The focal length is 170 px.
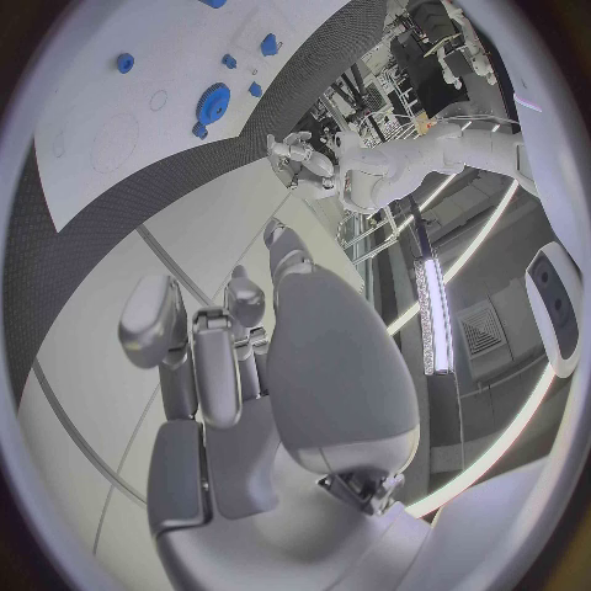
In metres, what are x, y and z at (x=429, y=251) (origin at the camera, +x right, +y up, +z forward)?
(0.562, 0.138, 0.523)

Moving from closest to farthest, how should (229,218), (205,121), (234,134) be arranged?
(205,121)
(234,134)
(229,218)

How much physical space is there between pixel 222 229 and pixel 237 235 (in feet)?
0.339

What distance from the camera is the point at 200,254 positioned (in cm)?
90.2

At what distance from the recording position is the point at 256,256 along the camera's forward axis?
1106 mm

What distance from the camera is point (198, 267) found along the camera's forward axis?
89.8 centimetres

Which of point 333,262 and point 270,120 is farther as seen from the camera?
point 333,262

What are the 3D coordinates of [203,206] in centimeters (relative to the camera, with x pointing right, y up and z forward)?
(-53.8, 44.4, 90.8)

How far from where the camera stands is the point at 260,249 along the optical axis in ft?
3.658

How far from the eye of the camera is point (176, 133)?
17.2cm

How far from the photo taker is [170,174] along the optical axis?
238mm

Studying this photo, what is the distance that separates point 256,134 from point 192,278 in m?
0.736

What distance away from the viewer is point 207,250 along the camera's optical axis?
0.927 metres

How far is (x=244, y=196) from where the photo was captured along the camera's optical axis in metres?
1.059

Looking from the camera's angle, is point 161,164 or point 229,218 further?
point 229,218

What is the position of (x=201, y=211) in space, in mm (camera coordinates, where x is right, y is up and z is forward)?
(-549, 416, 902)

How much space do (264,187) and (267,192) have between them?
4.1 centimetres

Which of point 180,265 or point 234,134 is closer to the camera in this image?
point 234,134

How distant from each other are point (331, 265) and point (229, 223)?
87.5cm

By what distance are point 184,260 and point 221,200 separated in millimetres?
394

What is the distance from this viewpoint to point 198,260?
0.897 metres

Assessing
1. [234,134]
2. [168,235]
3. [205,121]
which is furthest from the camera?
[168,235]

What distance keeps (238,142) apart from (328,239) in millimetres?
1156
